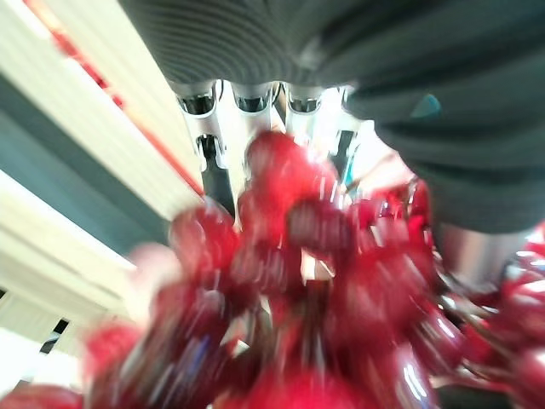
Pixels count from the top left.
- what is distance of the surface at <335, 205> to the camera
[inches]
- 3.9 inches
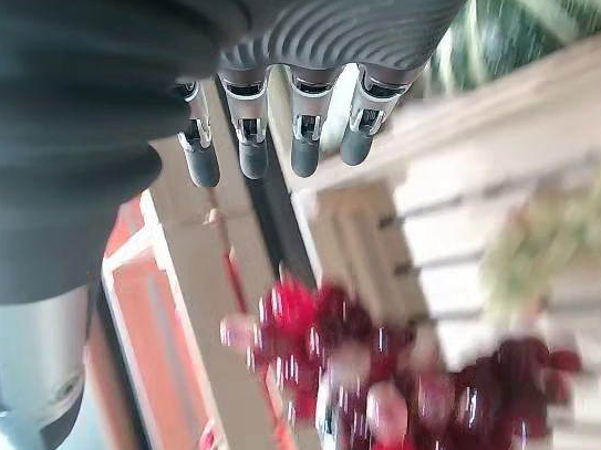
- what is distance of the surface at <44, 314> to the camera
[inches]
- 2.3 inches
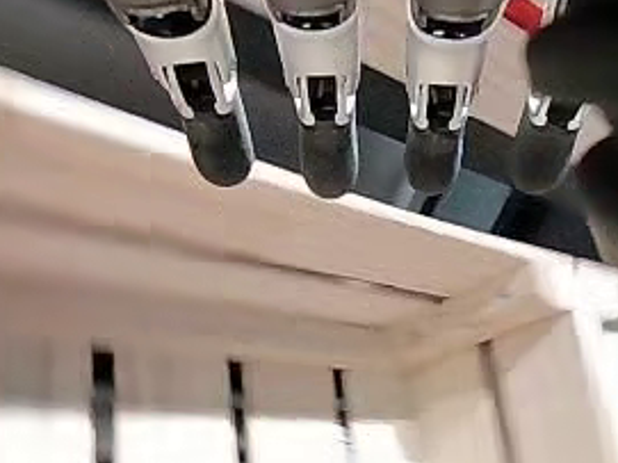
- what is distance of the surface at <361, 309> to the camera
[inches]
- 17.0 inches
